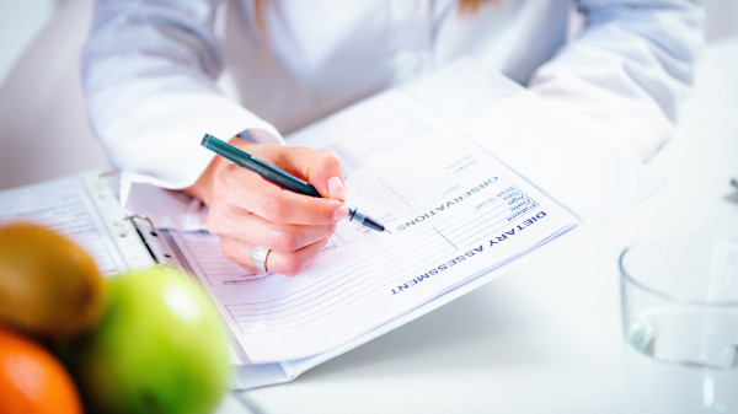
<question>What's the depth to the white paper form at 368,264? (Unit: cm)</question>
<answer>roughly 64.5 centimeters</answer>
